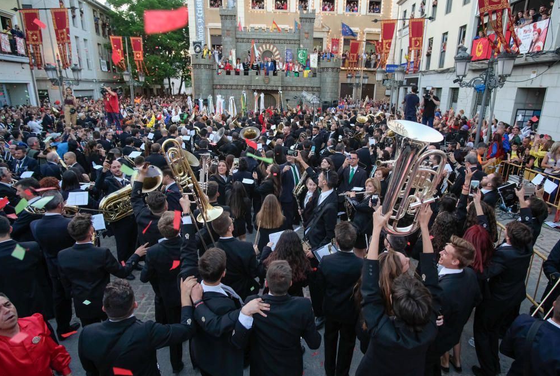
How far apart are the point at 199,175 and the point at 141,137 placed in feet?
13.8

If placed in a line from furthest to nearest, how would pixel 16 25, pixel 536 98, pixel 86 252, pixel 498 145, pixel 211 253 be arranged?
1. pixel 16 25
2. pixel 536 98
3. pixel 498 145
4. pixel 86 252
5. pixel 211 253

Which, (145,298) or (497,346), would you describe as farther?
(145,298)

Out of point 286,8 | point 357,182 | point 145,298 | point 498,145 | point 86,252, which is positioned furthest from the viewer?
point 286,8

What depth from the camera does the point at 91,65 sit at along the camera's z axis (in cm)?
3640

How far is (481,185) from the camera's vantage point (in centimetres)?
580

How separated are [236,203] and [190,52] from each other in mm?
38038

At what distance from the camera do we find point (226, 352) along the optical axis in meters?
2.79

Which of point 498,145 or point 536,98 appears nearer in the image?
point 498,145

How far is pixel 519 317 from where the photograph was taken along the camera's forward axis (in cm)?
269

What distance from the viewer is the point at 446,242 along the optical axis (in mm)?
4314

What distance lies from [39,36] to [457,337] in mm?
26159

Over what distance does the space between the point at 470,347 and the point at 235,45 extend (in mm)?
33889

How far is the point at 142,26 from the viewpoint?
126ft

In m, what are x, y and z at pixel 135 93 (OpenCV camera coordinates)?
(-19.68, -12.78, 43.15)

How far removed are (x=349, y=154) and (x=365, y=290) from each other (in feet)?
16.1

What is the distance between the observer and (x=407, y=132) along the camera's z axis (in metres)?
2.75

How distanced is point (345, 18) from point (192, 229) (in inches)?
1720

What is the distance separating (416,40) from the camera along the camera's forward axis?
72.1ft

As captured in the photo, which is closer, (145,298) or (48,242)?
(48,242)

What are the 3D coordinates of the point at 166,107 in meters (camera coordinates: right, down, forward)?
(-7.90, -5.55, 22.04)

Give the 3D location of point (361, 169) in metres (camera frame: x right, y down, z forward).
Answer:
(1.71, -0.39, 6.66)

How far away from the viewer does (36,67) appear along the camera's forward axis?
27.2 metres
